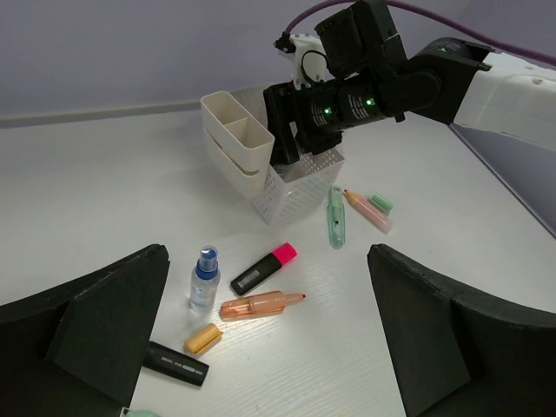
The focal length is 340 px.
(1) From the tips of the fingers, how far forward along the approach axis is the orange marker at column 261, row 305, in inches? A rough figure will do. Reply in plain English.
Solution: The forward offset of the orange marker at column 261, row 305 from the gripper's fingertips along the approach axis is 4 in.
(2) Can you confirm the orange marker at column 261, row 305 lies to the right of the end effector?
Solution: No
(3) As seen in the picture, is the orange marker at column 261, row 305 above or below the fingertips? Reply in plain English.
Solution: The orange marker at column 261, row 305 appears below the fingertips in the picture.
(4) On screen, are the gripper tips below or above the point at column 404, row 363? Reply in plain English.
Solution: In the picture, the gripper tips are above the point at column 404, row 363.
